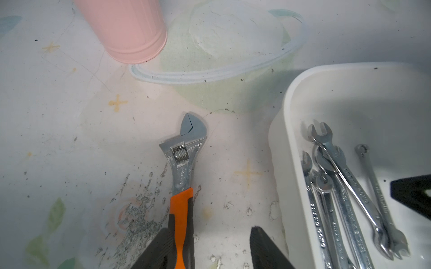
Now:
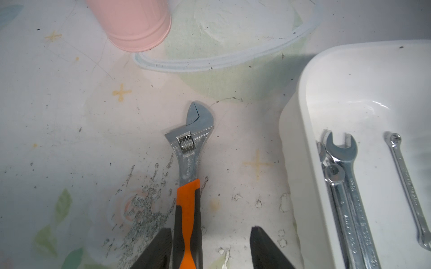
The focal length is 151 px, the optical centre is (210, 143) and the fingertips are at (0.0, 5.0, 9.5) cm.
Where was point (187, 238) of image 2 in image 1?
[179, 246]
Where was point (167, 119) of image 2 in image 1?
[162, 130]
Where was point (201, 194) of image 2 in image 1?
[193, 203]
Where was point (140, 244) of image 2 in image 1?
[133, 253]
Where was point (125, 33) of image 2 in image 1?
[122, 47]
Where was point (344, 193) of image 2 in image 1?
[333, 201]
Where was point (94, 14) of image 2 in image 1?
[92, 26]
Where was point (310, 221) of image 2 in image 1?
[297, 229]
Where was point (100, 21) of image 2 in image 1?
[97, 34]
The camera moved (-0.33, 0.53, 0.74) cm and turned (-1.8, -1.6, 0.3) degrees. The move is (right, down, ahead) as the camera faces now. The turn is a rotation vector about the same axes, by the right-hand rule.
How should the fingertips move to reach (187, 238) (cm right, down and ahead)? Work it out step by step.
In image 1: (179, 246)
Lens distortion: small
With the camera's turn undone = (179, 246) rotated by (1.8, 1.6, -0.3) degrees = (184, 239)
Shift in x = 184 - 187 = -3 px, too small to triangulate
Depth by eye ≈ 13.9 cm
Right of the camera ≈ -2.1 cm
Down from the camera ≈ 8.1 cm
From the fingertips = (right, down, depth) - fingertips = (-2.1, 8.1, 13.9) - (0.0, 5.0, 9.5) = (-2.1, 3.1, 4.4) cm
Is that point where the fingertips would close? no
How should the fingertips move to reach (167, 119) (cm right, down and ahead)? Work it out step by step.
In image 1: (162, 130)
Lens distortion: small
With the camera's turn undone = (162, 130) rotated by (1.8, 1.6, -0.3) degrees = (166, 126)
Shift in y = 126 - 119 = 7 px, too small to triangulate
Depth by eye ≈ 18.2 cm
Right of the camera ≈ -5.2 cm
Down from the camera ≈ -2.7 cm
From the fingertips = (right, down, depth) - fingertips = (-5.2, -2.7, 18.2) - (0.0, 5.0, 9.5) = (-5.2, -7.7, 8.7) cm
Is that point where the fingertips would close? no
